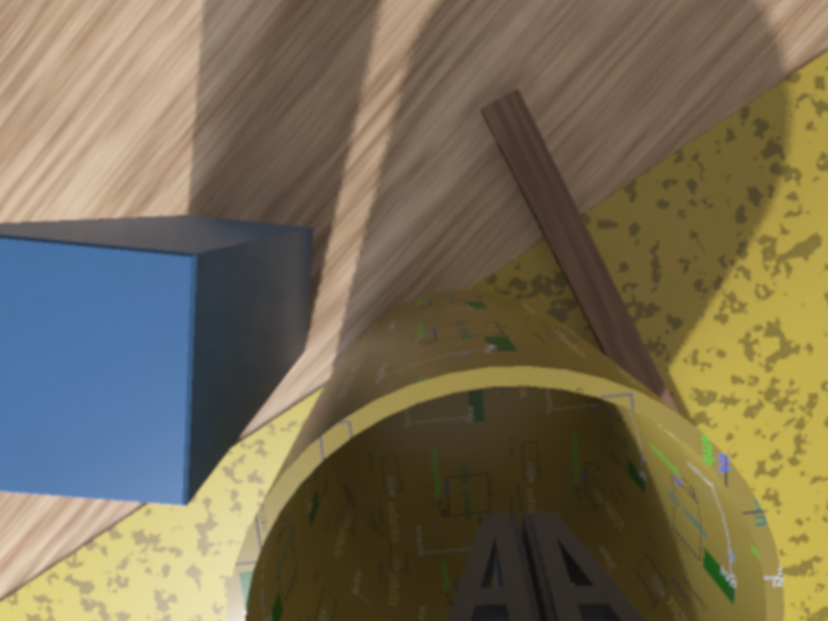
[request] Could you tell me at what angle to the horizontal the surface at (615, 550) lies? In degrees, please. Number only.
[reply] 89
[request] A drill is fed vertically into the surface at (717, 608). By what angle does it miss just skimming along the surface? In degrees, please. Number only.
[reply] 0
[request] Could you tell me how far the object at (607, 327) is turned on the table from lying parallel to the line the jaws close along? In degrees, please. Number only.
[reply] 61
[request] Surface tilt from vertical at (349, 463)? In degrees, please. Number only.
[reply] 90
